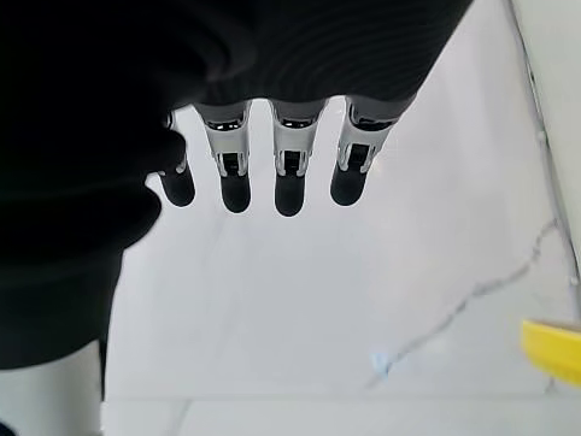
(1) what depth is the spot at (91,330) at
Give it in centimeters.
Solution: Roughly 6.1 cm from the viewpoint.
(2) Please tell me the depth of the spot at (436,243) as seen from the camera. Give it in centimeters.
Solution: 65.5 cm or so.
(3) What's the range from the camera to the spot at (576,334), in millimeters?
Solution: I'd estimate 160 mm.
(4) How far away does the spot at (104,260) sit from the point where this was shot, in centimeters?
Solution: Approximately 5.8 cm.
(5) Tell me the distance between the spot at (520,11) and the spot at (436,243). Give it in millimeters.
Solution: Estimated: 351 mm.
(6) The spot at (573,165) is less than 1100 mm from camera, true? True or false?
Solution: true
